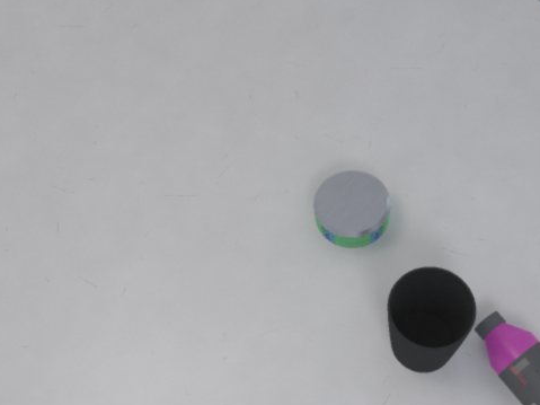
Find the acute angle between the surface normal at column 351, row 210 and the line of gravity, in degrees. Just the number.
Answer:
0
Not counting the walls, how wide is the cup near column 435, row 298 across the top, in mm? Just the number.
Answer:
75
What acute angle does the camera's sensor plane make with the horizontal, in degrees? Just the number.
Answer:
30
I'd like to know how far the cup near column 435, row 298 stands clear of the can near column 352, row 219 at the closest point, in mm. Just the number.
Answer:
87
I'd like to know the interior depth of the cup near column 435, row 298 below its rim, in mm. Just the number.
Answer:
101
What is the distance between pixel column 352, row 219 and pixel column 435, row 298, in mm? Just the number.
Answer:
126
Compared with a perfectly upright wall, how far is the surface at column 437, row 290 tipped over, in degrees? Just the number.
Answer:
4
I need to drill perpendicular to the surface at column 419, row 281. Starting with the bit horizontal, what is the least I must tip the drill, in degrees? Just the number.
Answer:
3
